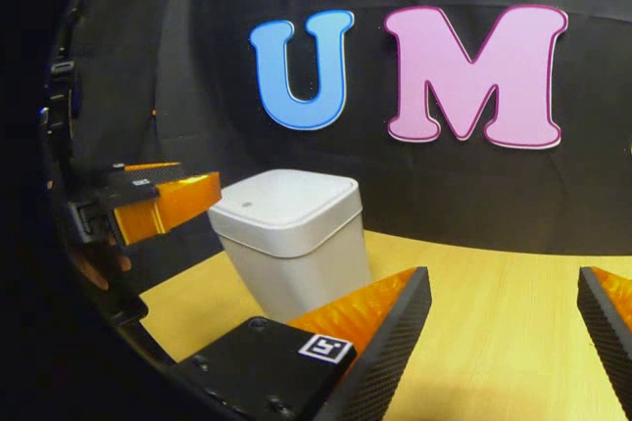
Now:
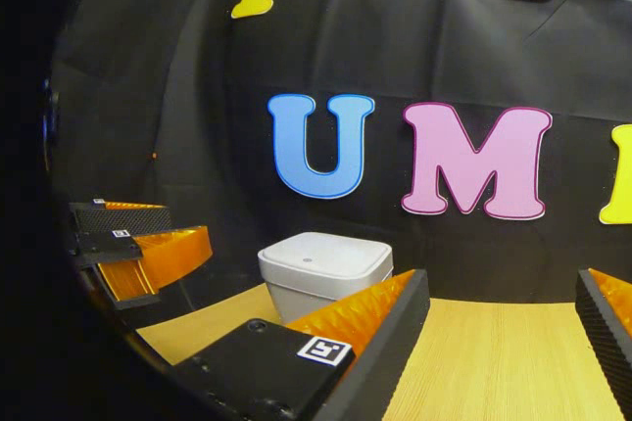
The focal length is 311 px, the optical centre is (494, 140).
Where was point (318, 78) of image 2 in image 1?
[297, 1]
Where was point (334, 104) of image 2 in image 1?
[312, 23]
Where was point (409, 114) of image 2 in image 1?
[390, 22]
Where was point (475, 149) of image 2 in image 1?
[470, 58]
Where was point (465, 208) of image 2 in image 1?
[462, 132]
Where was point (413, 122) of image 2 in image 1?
[395, 32]
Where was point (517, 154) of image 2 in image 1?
[524, 63]
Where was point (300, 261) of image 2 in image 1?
[239, 207]
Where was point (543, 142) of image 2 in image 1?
[557, 48]
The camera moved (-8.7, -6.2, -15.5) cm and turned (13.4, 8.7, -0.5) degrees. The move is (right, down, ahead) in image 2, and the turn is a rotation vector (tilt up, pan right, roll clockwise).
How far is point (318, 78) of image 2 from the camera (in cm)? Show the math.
Match in image 1: (297, 1)
Lens distortion: too large to triangulate
Estimated depth ≈ 70.4 cm
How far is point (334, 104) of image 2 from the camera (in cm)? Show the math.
Match in image 1: (312, 23)
Lens distortion: too large to triangulate
Estimated depth ≈ 70.9 cm
